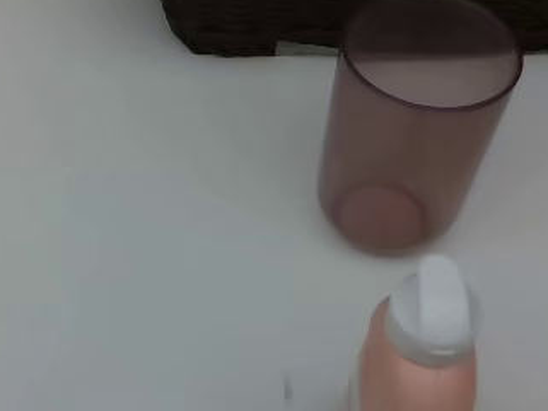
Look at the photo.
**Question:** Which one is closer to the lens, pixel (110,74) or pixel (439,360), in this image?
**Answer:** Pixel (439,360).

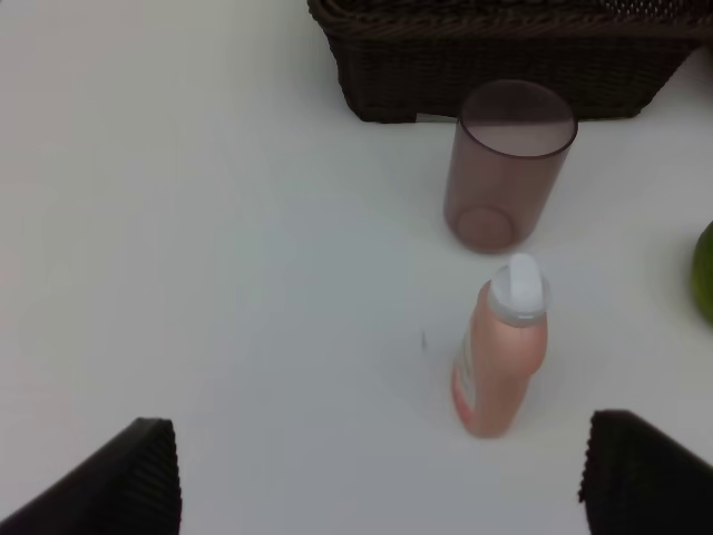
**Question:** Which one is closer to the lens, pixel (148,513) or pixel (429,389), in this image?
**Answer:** Pixel (148,513).

